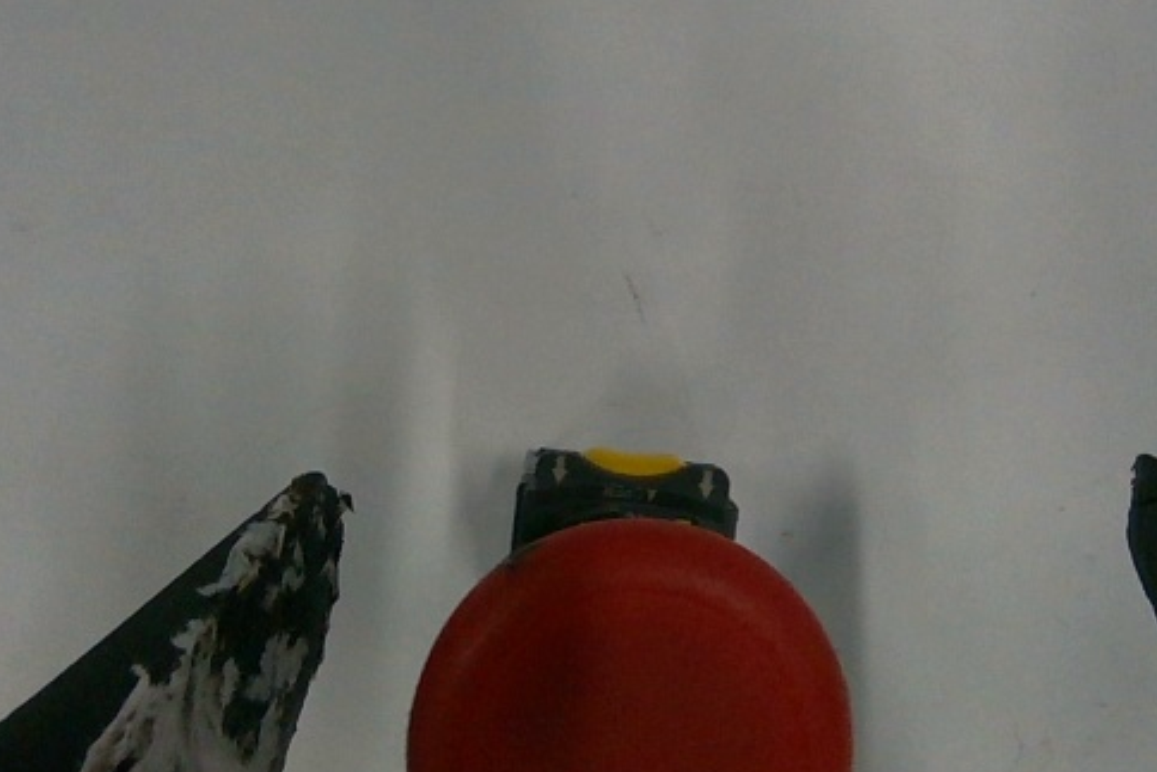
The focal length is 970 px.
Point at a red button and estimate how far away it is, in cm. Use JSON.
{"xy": [629, 682], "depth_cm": 8.4}
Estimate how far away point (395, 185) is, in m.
0.156
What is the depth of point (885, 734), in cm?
14.8
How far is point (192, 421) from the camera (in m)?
0.151
